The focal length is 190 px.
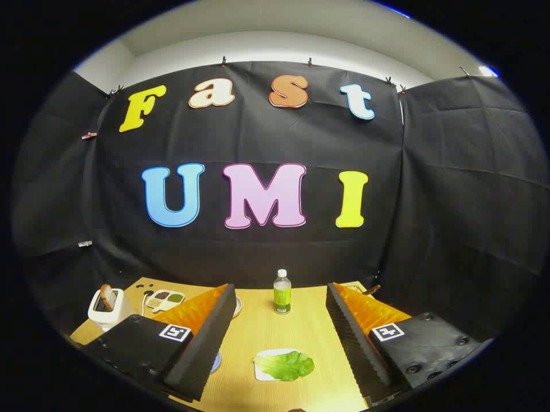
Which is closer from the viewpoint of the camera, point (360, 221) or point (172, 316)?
point (172, 316)

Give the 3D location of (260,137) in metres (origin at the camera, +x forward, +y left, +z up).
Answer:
(0.815, 0.068, 0.366)

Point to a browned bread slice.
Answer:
(107, 296)

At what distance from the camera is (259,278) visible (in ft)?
2.802

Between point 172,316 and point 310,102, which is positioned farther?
point 310,102

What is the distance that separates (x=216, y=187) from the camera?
811mm

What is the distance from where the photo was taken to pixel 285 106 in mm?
815

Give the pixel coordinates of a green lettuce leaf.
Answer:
(286, 365)

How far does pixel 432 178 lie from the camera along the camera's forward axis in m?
0.679

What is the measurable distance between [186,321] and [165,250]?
3.015 feet

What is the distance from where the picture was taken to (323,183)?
0.843m

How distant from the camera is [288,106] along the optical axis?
81.5cm

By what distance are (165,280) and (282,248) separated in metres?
0.698

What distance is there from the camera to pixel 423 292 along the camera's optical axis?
2.093ft

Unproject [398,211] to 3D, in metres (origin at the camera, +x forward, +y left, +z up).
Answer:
(0.862, -0.666, -0.027)

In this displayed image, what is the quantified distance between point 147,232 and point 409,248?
1.382 meters

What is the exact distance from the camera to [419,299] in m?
0.648

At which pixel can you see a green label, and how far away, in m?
[282, 293], 0.569 m

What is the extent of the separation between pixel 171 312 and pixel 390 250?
1.090 meters

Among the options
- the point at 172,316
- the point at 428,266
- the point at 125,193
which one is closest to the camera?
the point at 172,316
